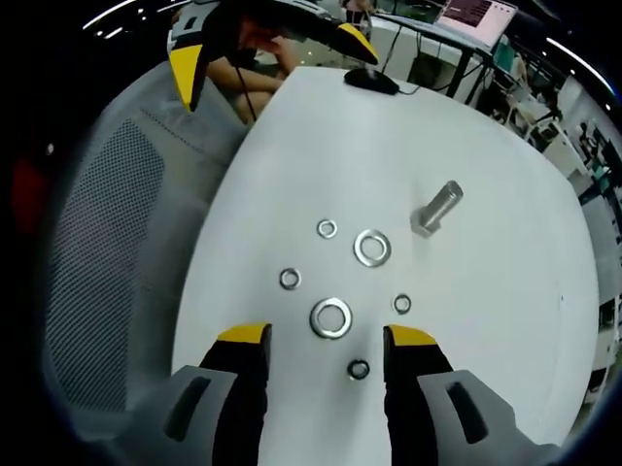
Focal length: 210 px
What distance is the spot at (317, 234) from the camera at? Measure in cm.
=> I'd say 19.2 cm.
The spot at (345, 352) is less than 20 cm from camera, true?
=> yes
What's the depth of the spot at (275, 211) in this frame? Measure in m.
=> 0.201 m.
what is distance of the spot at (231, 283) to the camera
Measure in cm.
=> Its depth is about 17.1 cm.
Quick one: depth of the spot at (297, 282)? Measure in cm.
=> About 17.3 cm.
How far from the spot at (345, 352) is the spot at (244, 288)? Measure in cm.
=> That's roughly 10.2 cm.
